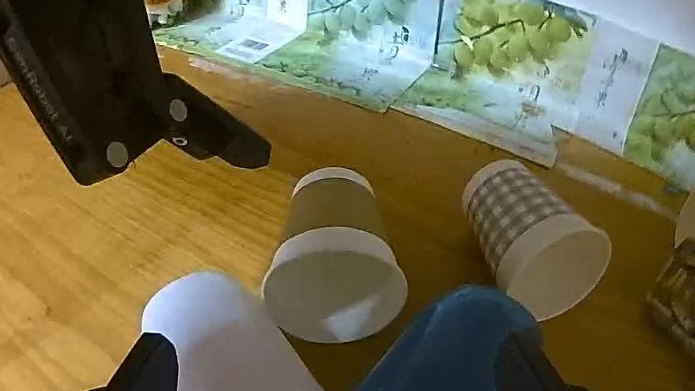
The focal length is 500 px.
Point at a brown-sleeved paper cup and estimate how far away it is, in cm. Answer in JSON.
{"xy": [336, 282], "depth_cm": 24.9}
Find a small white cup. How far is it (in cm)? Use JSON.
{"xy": [546, 253], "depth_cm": 23.9}
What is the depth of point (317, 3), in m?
0.52
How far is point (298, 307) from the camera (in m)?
0.25
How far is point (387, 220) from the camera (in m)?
0.33
